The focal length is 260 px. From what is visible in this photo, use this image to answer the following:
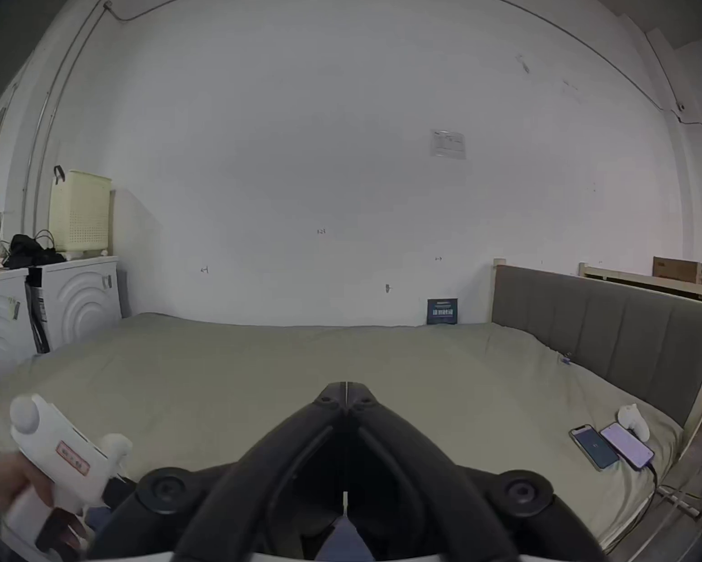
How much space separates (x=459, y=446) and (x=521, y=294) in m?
0.823

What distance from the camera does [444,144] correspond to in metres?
1.203

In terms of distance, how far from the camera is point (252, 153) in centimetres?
117.0

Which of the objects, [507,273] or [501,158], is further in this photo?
[501,158]

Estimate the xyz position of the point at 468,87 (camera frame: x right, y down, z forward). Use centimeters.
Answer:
(71.7, -116.6, 115.6)

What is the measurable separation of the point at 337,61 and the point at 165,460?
1.797 meters

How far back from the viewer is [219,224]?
3.964ft

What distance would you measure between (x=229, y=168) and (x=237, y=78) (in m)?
0.596

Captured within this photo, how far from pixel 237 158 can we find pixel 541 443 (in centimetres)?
160.9

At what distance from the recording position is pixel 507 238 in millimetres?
1277

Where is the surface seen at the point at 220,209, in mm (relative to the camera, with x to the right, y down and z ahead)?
(-684, -370, 1199)

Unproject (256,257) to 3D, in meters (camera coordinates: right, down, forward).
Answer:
(-0.477, -0.115, 1.238)

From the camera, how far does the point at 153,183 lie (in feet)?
3.789

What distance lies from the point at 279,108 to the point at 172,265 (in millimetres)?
1049

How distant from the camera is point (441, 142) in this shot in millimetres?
1201

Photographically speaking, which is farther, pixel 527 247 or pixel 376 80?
pixel 527 247

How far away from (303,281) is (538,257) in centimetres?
139.1

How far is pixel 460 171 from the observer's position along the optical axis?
1.224 metres

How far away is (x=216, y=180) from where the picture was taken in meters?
1.178

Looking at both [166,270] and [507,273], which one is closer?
[507,273]

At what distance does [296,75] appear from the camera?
1117 millimetres
